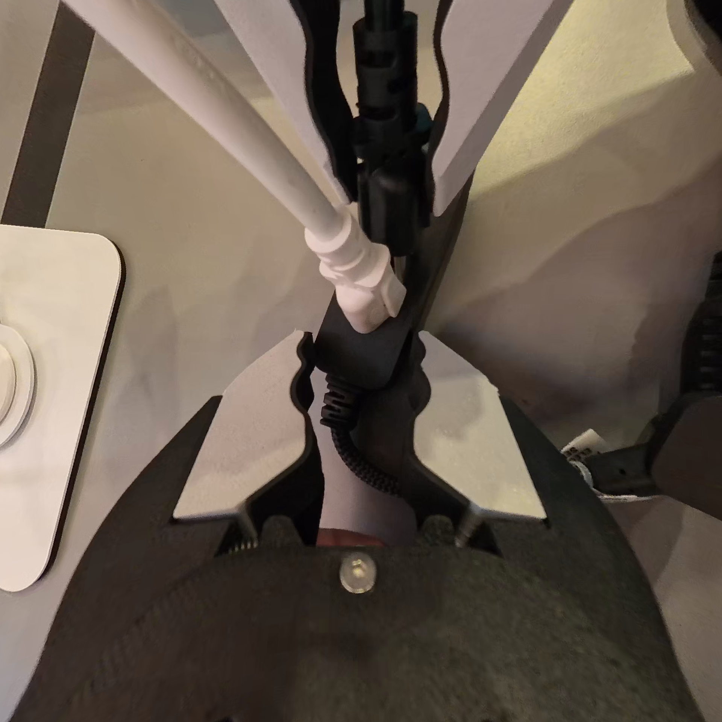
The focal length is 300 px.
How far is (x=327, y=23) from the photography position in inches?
2.61

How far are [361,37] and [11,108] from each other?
0.349 metres

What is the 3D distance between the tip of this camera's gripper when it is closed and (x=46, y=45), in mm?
353

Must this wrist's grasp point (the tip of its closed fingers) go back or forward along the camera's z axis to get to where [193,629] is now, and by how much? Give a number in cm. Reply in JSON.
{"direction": "back", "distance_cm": 10.0}

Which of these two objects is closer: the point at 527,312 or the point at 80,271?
the point at 527,312

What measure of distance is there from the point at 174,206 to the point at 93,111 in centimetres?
11.2

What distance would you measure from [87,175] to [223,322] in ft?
0.525

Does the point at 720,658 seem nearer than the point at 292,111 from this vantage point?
No

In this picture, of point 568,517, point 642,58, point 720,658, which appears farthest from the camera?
point 642,58

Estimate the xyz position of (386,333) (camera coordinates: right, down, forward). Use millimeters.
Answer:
(11, -11, 127)

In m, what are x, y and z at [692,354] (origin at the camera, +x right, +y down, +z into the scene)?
(0.127, -0.003, 0.116)

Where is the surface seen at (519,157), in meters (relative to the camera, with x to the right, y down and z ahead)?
(0.076, -0.098, 0.146)

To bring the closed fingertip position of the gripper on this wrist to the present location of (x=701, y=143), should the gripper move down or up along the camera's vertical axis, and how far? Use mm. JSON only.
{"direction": "up", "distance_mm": 82}

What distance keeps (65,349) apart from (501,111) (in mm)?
258

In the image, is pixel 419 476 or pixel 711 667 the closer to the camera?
pixel 419 476

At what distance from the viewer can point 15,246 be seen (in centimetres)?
21.5

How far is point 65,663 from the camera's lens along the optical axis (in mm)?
43

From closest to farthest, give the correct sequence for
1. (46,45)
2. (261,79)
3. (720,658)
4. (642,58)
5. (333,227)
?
(333,227) < (720,658) < (642,58) < (261,79) < (46,45)

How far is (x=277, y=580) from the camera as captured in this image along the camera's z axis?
0.048m

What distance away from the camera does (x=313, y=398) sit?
10.9 centimetres

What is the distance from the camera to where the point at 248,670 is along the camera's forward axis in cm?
4.0

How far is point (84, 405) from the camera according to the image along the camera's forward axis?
0.608ft

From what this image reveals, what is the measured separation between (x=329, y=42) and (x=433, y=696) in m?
0.120

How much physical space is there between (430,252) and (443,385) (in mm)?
66

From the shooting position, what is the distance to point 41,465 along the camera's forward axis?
0.188m

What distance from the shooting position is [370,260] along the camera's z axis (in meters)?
0.097

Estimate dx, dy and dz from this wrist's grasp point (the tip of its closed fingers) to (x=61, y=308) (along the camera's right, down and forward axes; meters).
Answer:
(-0.196, -0.023, 0.056)
